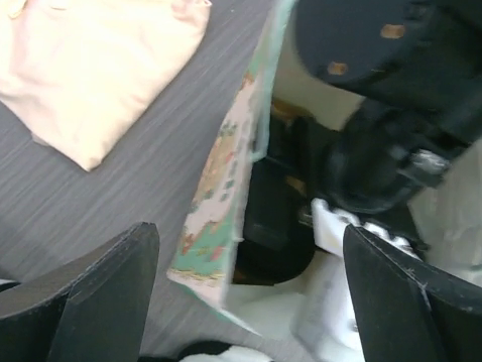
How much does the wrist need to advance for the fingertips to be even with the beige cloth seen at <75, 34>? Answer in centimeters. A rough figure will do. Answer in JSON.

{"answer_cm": 34}

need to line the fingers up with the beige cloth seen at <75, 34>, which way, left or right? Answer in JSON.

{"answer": "left"}

